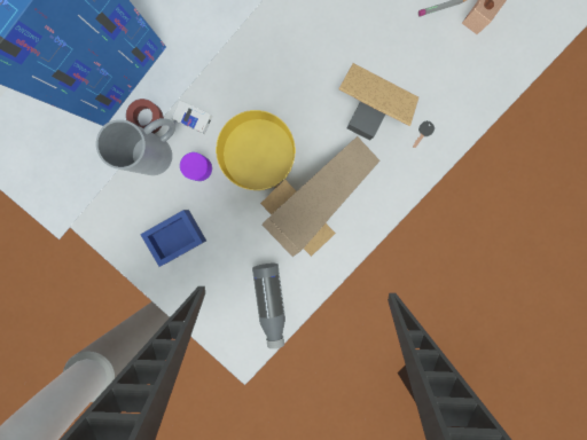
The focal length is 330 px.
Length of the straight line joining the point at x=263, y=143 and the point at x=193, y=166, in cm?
12.2 cm
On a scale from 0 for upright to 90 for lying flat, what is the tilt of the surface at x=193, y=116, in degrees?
90°
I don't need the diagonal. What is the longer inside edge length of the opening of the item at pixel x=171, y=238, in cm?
6.5 cm
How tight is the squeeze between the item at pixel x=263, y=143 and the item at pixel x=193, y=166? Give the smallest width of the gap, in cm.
2.0 cm
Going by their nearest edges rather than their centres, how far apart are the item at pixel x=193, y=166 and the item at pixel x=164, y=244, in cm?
5.1 cm
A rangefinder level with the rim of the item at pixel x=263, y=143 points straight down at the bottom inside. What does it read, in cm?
4.4 cm
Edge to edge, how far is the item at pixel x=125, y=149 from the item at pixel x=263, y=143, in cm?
6.9 cm
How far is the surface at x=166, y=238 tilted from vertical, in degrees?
90°
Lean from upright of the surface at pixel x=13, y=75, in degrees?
0°
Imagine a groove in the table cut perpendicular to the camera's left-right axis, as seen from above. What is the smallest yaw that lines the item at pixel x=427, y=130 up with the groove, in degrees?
46°
